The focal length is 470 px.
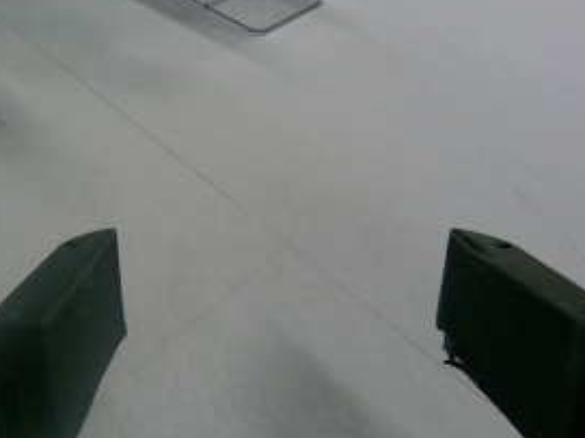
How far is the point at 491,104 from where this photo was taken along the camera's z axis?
0.772ft

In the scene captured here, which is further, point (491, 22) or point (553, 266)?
point (491, 22)

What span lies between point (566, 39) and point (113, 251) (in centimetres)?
28.5

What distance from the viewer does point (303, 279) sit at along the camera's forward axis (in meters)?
0.16

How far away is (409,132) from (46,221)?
157mm

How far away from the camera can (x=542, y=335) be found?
76 millimetres

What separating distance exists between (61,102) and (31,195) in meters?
0.06

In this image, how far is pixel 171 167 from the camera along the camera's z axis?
0.19m

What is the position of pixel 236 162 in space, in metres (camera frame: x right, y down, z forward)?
(-0.024, -0.023, 0.196)

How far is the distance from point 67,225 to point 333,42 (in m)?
0.17

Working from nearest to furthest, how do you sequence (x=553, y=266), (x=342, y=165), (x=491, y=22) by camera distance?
(x=553, y=266) → (x=342, y=165) → (x=491, y=22)

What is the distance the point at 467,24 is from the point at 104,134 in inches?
8.32

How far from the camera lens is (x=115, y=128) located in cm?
20.3

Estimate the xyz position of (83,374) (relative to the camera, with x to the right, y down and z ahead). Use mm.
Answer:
(-35, 26, 74)

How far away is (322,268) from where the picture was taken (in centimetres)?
16.6

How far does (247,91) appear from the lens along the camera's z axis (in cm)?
22.7

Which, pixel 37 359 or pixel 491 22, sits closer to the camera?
pixel 37 359

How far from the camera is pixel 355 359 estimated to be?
0.15m

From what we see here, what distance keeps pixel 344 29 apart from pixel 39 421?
0.837ft

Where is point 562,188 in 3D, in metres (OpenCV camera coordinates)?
(0.108, -0.012, 0.203)

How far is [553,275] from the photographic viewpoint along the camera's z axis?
82mm

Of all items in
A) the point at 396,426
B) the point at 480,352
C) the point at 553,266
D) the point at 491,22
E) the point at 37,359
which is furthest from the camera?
the point at 491,22

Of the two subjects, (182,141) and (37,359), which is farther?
(182,141)
